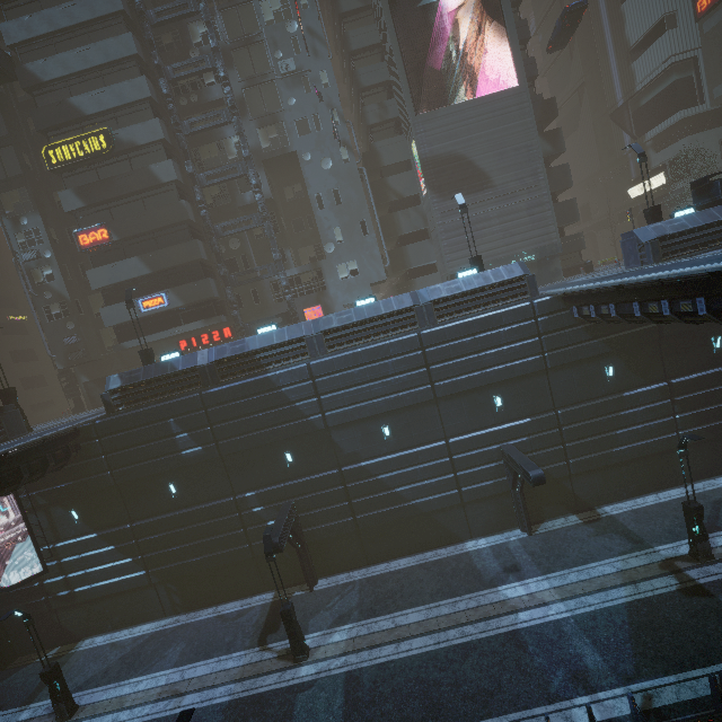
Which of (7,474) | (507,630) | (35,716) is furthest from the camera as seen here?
(35,716)

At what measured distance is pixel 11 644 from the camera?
67.4 ft

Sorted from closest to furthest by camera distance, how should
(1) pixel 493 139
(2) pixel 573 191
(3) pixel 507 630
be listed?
(3) pixel 507 630, (1) pixel 493 139, (2) pixel 573 191

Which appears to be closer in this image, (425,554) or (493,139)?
(425,554)

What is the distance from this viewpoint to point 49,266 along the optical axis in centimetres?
2938

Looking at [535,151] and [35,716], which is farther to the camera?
[535,151]

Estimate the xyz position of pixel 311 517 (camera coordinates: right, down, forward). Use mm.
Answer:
(-2691, 8568, 19797)

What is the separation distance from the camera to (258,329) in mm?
20750

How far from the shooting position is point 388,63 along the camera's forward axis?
29906 millimetres

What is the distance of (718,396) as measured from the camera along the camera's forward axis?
62.4ft

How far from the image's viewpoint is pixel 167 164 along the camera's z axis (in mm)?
26953

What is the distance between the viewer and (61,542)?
20172 millimetres

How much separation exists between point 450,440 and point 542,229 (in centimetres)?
2005

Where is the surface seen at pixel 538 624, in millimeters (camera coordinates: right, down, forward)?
(6994, 10370, 14211)

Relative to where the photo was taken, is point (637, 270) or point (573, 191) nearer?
point (637, 270)

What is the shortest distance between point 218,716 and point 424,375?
653 inches

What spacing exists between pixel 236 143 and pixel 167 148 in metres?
5.24

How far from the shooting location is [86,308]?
31.0 m

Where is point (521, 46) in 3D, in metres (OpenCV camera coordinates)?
(13.63, -26.64, 30.61)

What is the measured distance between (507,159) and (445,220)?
6.61 metres

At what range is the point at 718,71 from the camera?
34344 mm

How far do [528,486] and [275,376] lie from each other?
590 inches

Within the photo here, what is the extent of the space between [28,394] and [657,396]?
54345 millimetres
